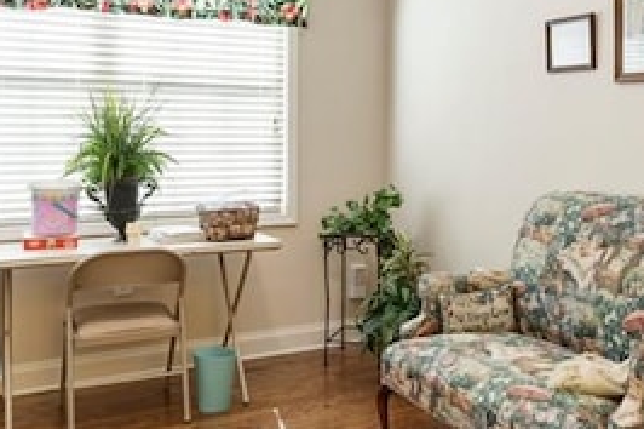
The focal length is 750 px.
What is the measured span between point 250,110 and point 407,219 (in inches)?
42.3

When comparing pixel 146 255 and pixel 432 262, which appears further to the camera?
pixel 432 262

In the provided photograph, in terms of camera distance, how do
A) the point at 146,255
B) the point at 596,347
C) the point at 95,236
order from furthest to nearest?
1. the point at 95,236
2. the point at 146,255
3. the point at 596,347

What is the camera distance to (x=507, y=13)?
3337mm

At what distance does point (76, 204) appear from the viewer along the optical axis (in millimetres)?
3694

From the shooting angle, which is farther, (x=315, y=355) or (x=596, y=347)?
(x=315, y=355)

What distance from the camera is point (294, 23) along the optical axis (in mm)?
4180

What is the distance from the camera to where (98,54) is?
3.90 m

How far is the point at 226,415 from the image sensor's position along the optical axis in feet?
11.4

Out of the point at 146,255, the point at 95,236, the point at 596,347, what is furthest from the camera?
the point at 95,236

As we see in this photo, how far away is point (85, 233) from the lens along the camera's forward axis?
396cm

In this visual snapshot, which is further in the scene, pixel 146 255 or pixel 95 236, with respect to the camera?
pixel 95 236

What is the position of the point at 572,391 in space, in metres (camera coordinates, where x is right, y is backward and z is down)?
(0.71, -2.07, 0.50)

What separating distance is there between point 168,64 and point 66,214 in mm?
935

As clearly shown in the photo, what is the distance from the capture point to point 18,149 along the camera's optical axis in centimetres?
382

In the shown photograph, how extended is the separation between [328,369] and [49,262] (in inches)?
57.9

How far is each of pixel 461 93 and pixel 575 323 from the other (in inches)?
61.6

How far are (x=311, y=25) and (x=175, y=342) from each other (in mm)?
1856

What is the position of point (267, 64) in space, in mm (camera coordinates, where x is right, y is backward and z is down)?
(-287, -4247, -847)

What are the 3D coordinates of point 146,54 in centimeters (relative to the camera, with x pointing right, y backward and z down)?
(-87, -399, -83)

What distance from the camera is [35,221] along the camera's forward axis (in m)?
3.64

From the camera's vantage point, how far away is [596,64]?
2820 mm

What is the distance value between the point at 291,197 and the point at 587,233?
2066 mm
